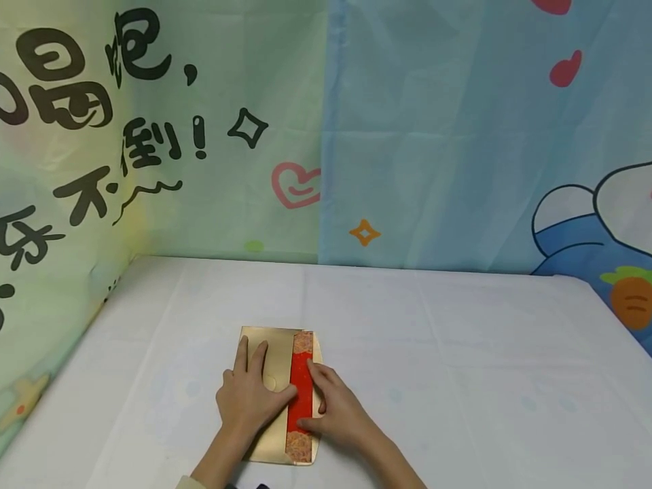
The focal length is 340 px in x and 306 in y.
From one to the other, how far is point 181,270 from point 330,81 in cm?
51.9

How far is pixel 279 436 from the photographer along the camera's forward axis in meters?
0.471

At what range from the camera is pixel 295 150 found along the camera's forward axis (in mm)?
602

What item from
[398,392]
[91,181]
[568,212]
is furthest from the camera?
[568,212]

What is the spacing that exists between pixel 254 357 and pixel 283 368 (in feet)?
0.173

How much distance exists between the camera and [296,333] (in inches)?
23.25

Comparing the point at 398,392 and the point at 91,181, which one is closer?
the point at 91,181

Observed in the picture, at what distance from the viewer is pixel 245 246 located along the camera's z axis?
754 mm

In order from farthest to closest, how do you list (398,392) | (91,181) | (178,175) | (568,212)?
(568,212), (178,175), (398,392), (91,181)

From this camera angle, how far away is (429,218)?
27.38 inches

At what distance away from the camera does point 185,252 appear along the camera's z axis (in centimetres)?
75.9

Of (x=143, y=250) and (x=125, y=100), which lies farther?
(x=143, y=250)

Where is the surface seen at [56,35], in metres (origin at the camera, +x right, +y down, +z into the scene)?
(-0.317, -0.276, 0.361)

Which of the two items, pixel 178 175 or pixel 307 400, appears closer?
pixel 307 400

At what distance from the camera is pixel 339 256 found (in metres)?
0.770

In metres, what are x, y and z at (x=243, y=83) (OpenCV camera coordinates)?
(-0.128, -0.278, 0.514)

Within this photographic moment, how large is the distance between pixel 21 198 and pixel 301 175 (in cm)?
43.4

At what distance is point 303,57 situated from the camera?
49.3 centimetres

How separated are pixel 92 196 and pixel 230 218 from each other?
0.274 m

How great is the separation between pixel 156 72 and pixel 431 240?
1.996 ft

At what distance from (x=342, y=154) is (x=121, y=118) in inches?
14.46

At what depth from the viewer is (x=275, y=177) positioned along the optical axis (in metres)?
0.639

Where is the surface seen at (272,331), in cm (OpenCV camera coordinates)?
(-9.5, 17.2, 58.9)
